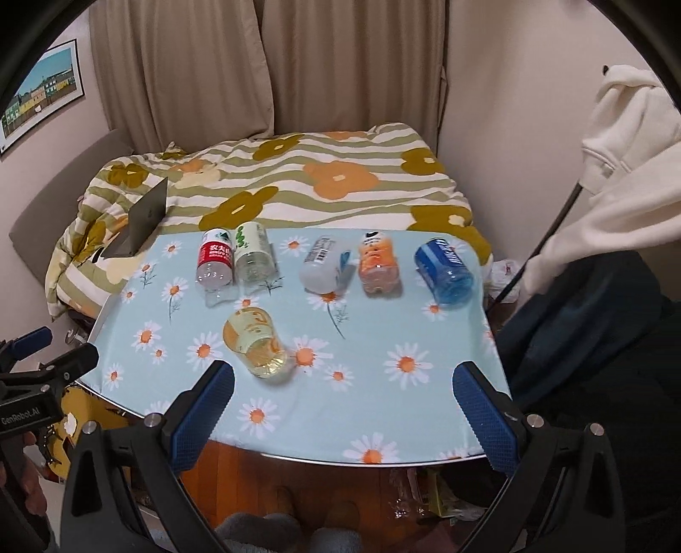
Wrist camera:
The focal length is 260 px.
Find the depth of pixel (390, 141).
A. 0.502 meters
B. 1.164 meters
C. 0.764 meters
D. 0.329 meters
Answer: B.
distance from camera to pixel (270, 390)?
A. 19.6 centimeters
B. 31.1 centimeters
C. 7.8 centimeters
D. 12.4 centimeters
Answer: B.
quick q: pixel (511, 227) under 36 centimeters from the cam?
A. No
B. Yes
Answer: A.
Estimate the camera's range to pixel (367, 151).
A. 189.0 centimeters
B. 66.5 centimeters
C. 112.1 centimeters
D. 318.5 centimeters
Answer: C.
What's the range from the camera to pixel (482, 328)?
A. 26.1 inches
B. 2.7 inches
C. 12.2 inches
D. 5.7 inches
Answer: C.
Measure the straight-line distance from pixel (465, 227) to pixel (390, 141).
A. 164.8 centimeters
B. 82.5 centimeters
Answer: B.
